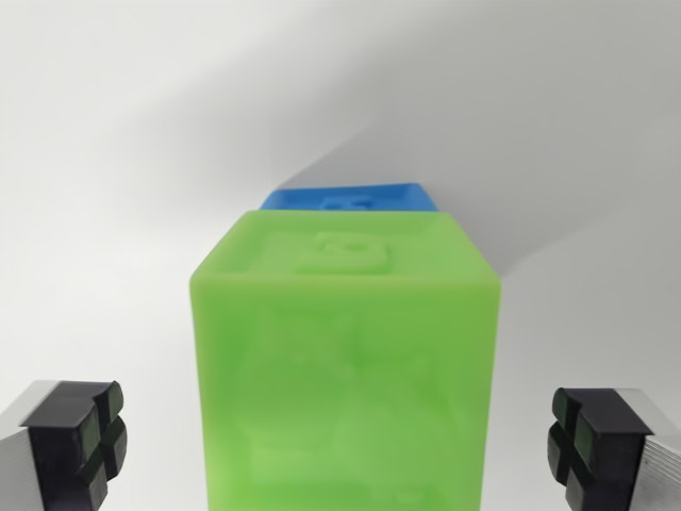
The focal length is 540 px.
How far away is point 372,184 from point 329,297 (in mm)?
105

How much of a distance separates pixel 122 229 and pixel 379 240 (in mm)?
122

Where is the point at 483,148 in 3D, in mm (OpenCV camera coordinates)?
(48, -38, 190)

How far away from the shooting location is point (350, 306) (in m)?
0.096

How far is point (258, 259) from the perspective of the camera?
0.344 feet

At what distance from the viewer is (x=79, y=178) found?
195mm

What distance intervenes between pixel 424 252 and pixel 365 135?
8.9 cm

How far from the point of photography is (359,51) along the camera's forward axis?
0.181 m

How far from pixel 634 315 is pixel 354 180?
4.69 inches

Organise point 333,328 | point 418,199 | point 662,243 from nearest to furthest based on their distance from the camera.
1. point 333,328
2. point 418,199
3. point 662,243

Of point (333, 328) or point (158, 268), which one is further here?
point (158, 268)

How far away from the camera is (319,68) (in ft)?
0.601

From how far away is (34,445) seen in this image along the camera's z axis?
8.9 centimetres

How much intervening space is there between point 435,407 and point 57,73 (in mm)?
168

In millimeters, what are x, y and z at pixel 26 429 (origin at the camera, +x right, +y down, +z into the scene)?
(-52, 28, 88)

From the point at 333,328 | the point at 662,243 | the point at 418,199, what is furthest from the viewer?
the point at 662,243

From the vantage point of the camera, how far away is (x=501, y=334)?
0.211 metres

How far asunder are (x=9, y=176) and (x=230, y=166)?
80 mm

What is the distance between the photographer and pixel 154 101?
7.36 inches

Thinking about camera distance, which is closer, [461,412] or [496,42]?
[461,412]

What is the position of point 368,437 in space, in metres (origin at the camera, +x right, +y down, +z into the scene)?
(0.004, 0.034, 0.104)

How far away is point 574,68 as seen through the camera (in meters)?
0.182

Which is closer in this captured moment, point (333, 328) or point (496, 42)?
point (333, 328)
